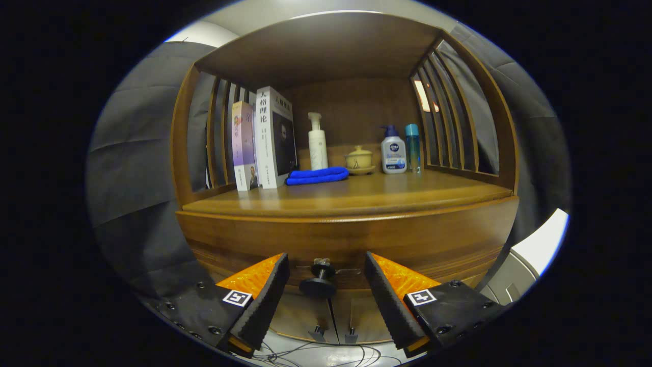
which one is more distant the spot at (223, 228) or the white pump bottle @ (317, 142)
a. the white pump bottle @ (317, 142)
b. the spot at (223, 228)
a
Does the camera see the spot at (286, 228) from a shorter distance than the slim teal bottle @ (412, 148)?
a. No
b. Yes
b
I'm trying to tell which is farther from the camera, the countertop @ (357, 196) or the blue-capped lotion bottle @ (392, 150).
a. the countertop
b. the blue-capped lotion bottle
b
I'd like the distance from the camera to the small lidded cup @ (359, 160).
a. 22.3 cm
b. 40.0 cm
b
